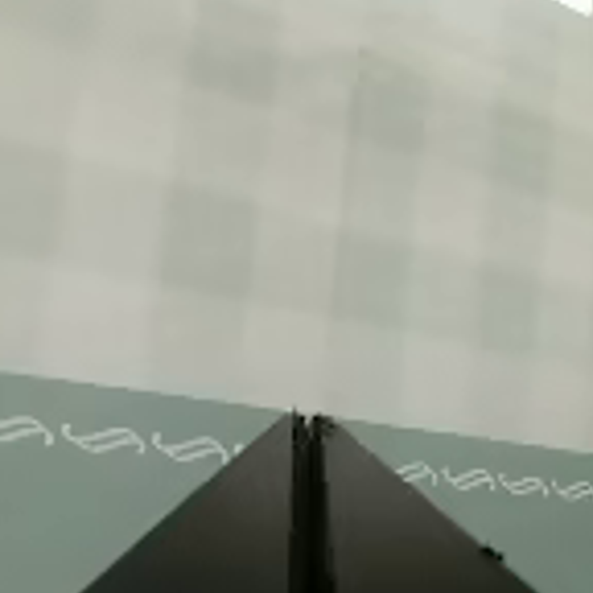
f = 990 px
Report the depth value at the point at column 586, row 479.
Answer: 48.0 centimeters
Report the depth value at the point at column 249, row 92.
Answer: 39.6 centimeters
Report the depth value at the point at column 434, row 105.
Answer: 44.8 centimeters
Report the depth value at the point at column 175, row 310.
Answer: 37.2 centimeters
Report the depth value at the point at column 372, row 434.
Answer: 41.5 centimeters
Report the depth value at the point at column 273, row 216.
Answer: 39.8 centimeters
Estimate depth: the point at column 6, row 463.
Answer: 33.4 centimeters
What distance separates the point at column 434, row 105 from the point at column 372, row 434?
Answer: 15.2 centimeters
